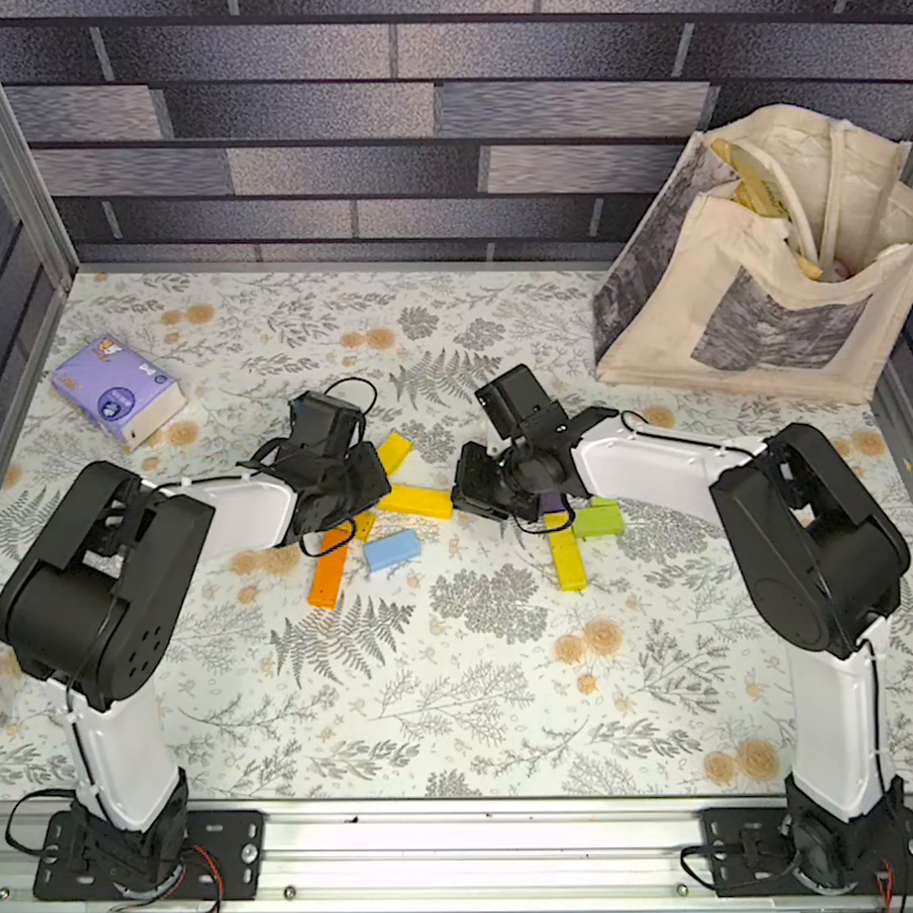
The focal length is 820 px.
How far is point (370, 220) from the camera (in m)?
1.22
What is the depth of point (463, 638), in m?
0.89
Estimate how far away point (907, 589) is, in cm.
92.0
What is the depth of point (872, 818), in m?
0.64
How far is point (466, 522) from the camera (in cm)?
97.3
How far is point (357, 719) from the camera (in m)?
0.84
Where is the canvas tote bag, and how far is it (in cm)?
(765, 250), 88.9 cm
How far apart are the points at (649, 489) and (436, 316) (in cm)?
56.8
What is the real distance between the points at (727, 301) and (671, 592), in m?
0.34
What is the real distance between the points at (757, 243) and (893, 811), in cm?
53.7
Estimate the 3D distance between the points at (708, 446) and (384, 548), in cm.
45.3
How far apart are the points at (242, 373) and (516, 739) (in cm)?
57.2
